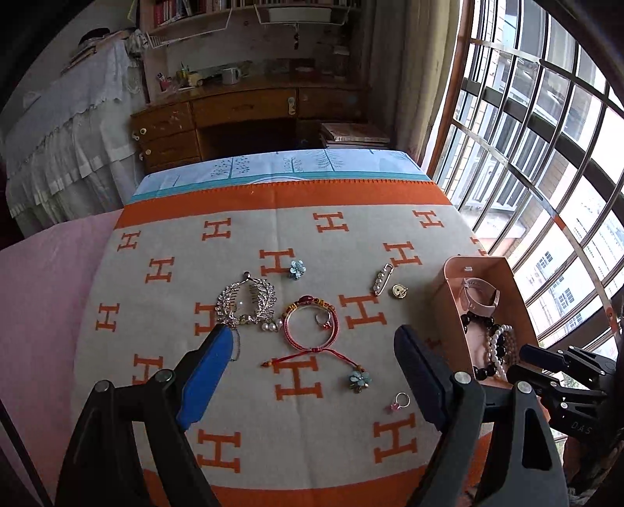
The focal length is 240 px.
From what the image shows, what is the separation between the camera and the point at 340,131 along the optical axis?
0.84m

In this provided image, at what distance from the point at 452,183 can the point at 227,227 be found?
91.7 centimetres

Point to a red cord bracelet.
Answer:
[310, 324]

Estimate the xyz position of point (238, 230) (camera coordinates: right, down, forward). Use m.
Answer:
(-0.107, -0.051, 0.343)

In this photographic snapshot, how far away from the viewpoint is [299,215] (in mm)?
365

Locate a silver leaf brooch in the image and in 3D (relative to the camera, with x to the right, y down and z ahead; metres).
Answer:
[246, 300], at (-0.075, 0.042, 0.272)

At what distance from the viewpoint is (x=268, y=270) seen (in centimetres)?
30.0

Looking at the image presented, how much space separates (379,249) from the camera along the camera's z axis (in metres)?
0.33

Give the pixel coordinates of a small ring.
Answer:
[402,400]

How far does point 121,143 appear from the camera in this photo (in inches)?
32.70

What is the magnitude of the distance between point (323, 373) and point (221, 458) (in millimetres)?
140

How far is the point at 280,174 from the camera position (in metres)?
0.44

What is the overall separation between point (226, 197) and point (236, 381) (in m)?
0.30

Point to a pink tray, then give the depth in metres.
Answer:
(443,293), 0.243 metres

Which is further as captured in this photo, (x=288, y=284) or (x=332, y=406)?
(x=288, y=284)

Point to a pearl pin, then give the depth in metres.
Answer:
[382,279], 0.294 metres

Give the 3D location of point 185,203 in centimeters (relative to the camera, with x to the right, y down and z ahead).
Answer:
(-22.6, -11.1, 38.4)

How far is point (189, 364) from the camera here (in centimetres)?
7.8

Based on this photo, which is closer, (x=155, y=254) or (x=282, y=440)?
(x=282, y=440)

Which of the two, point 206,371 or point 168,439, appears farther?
point 206,371

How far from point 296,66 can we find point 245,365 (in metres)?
1.62

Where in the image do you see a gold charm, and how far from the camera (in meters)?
(400, 291), 0.282 meters

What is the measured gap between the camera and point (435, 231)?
35.6 centimetres
